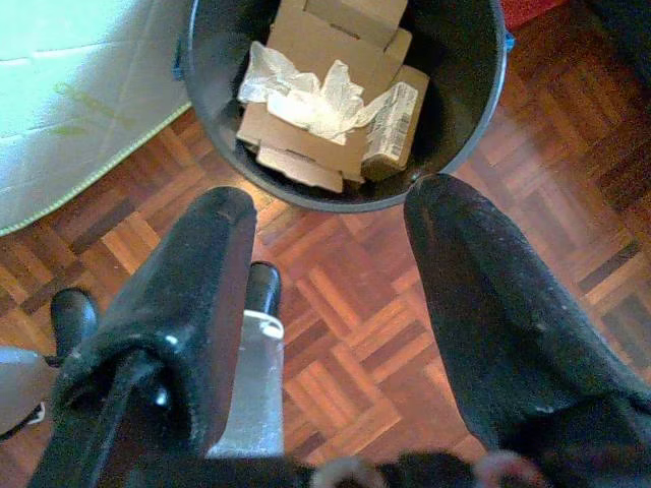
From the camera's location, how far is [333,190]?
1.518 feet

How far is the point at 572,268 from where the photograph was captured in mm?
710

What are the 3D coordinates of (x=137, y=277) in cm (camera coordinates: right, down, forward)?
(-2.9, 0.6, 6.3)

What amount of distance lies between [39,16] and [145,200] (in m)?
0.33

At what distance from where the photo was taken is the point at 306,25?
0.49 m

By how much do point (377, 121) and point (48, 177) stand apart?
1.498ft

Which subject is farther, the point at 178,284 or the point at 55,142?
the point at 55,142

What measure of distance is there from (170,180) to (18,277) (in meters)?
0.28

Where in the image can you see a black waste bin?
(209,46)

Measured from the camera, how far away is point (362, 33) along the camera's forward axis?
48.8 cm

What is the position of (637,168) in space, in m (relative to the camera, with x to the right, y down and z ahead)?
(0.541, -0.123, 0.700)

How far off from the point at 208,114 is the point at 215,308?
0.37m

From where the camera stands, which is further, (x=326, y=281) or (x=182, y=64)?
(x=326, y=281)

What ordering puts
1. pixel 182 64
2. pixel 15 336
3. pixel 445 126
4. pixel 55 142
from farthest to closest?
pixel 15 336 → pixel 55 142 → pixel 445 126 → pixel 182 64

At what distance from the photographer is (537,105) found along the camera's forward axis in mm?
687

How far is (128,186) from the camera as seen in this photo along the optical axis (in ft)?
2.09

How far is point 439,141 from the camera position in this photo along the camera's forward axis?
43.1cm

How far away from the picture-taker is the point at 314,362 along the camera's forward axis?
68.0 centimetres
